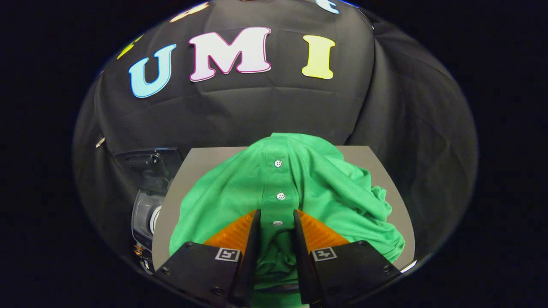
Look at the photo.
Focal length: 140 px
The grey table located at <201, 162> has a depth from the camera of 22.6 centimetres.
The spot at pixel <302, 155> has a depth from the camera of 17.0 centimetres.
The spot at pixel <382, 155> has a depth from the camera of 59.2 centimetres.
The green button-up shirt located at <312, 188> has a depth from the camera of 14.6 centimetres.
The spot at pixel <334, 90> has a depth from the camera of 55.9 centimetres.
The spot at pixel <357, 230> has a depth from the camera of 10.6 centimetres.
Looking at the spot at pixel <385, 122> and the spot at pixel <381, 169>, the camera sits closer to the spot at pixel <381, 169>.
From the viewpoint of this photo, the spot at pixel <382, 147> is 57.4 centimetres away.
